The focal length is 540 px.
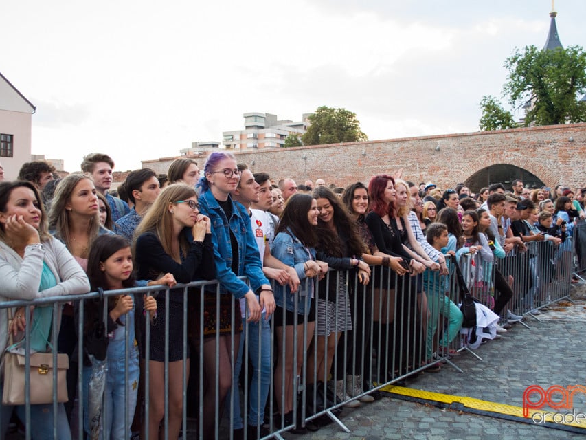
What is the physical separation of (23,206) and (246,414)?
83.5 inches

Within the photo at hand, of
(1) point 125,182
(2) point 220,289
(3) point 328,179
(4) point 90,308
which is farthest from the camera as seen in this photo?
(3) point 328,179

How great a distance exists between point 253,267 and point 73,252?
1.25 meters

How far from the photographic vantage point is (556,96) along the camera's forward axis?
4472 centimetres

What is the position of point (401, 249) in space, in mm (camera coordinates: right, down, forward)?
(1186, 326, 5869)

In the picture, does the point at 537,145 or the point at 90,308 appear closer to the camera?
the point at 90,308

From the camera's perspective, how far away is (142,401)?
3769 mm

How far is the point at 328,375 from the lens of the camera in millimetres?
4942

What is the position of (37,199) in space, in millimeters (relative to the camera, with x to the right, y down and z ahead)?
(-1530, -121, 3278)

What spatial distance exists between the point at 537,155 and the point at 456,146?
4.34 m

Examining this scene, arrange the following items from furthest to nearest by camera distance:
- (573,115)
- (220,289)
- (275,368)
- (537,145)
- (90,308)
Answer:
1. (573,115)
2. (537,145)
3. (275,368)
4. (220,289)
5. (90,308)

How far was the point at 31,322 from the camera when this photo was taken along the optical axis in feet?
9.63

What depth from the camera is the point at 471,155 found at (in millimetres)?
28975

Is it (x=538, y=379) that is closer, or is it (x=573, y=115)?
(x=538, y=379)

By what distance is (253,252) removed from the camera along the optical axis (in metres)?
4.11

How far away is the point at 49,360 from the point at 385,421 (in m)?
2.83

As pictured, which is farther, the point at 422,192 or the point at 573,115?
the point at 573,115

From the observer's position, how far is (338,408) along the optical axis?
477 centimetres

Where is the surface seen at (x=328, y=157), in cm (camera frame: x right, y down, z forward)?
(234, -407, 3529)

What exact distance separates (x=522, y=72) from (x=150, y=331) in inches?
2009

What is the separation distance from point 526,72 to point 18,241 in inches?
2016

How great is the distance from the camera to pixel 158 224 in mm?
3668

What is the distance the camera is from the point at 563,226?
36.8 ft
